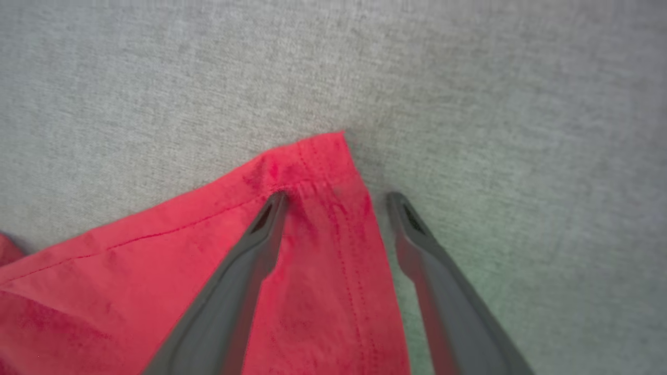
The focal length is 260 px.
The scene depth at point (447, 38) is 3.3 inches.
The distance from the camera to point (51, 114) exceeds that to point (485, 279) by 0.9 inches.
From the lens, point (92, 99) is about 4.3 inches away.
The distance from point (60, 177) to point (485, 279) is 7.7 inches.
